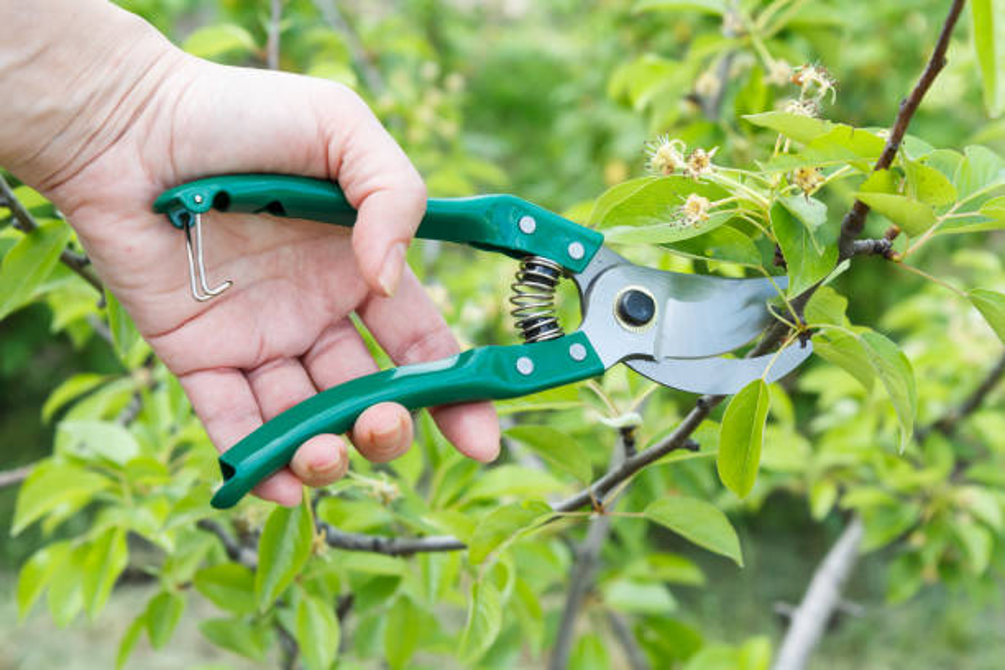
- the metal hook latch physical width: 0.013 metres
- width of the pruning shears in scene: 0.057 metres
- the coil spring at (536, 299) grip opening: 0.013 metres
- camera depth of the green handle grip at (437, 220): 0.395 metres
